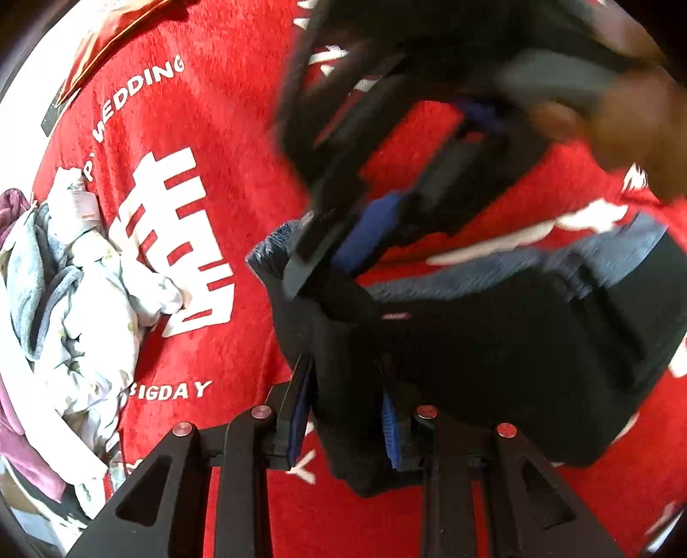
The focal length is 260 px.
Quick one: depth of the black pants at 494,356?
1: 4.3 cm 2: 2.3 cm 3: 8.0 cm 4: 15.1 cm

4

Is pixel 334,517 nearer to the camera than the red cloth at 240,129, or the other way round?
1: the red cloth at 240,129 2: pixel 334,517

2

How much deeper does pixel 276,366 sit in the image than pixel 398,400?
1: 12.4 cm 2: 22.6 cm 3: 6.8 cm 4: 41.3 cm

2

